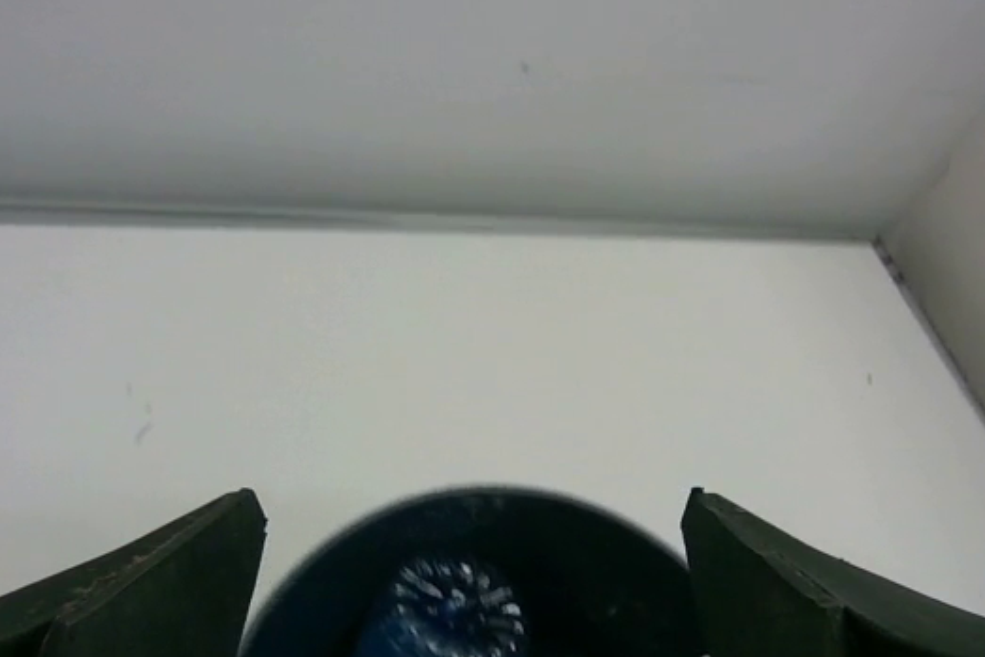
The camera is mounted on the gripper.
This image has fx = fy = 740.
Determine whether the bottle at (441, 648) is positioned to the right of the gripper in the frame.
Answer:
Nope.
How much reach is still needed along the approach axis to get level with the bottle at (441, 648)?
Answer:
3.3 cm in the pointing direction.
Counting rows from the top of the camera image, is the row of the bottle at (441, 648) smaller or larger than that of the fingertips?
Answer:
The row number is larger for the bottle at (441, 648).
